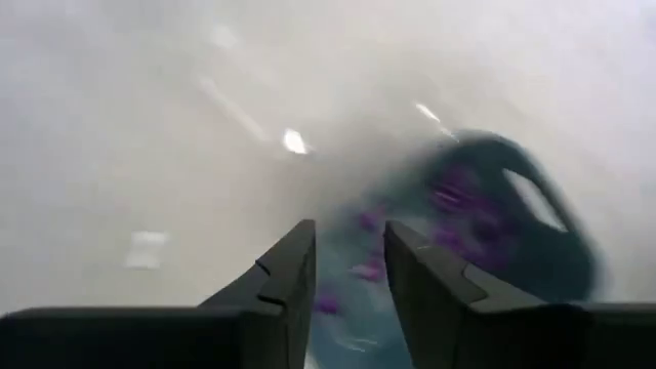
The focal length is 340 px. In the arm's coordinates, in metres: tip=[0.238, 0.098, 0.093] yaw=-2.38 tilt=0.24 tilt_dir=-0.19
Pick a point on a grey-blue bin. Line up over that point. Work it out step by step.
Grey-blue bin: pixel (533, 255)
Spot straight below the gripper: (366, 185)
Gap right in the picture ≈ 0.088 m
Gap up in the picture ≈ -0.030 m
Picture right, in the arm's axes = (cos(yaw), sin(yaw)) = (cos(-2.38), sin(-2.38)) = (-0.724, -0.690)
Picture up, in the arm's axes = (-sin(yaw), cos(yaw)) = (0.690, -0.724)
Move = gap right × picture right + gap up × picture up = 0.088 × (-0.724, -0.690) + (-0.030) × (0.690, -0.724) = (-0.084, -0.039) m
New position = tip + move = (0.238, 0.098) + (-0.084, -0.039) = (0.154, 0.059) m
Distance to move = √((-0.084)² + (-0.039)²) = 0.093 m
Lined up already (within 0.02 m)? 0.093 ≥ 0.02, so no
